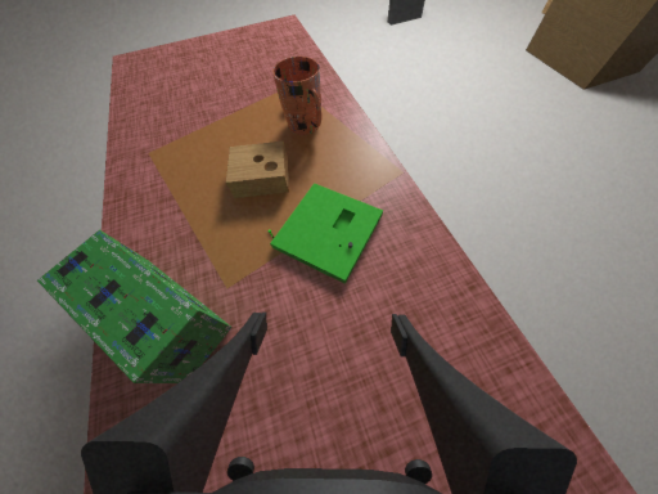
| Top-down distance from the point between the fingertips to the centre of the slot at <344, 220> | 21.1 centimeters |
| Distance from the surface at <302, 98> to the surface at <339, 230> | 26.4 centimeters |
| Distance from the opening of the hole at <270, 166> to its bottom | 0.9 centimeters |
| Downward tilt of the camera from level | 62 degrees |
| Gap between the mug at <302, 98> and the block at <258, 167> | 6.6 centimeters |
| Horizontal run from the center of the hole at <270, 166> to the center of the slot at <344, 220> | 16.2 centimeters |
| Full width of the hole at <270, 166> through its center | 2.4 centimeters |
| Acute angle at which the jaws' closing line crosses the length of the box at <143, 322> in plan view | 33 degrees |
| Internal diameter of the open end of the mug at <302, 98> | 8.1 centimeters |
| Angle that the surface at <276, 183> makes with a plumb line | 2 degrees |
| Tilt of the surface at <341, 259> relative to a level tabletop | 0 degrees |
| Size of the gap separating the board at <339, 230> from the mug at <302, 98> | 13.3 centimeters |
